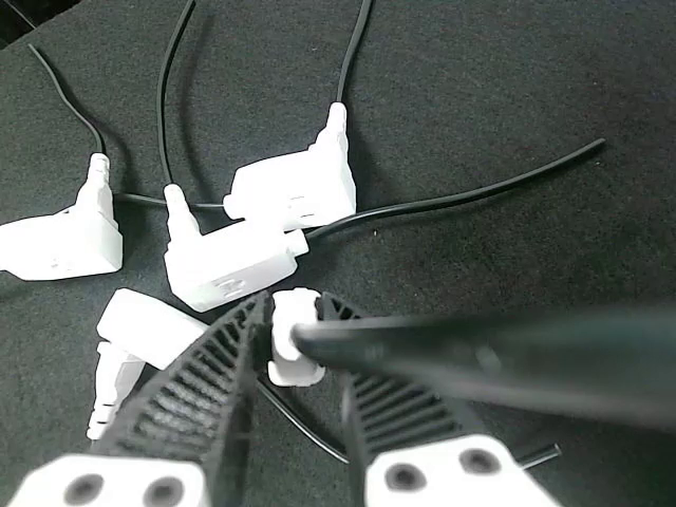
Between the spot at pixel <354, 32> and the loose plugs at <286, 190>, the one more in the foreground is the loose plugs at <286, 190>.
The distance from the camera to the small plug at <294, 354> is 0.118 m.
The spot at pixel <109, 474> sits 0.073 m from the camera.
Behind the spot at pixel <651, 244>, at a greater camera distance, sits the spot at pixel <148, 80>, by 0.094 m.
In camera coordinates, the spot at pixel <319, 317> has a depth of 0.124 m.
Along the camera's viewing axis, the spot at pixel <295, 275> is 0.207 m out.
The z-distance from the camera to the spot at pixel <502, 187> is 0.195 m.
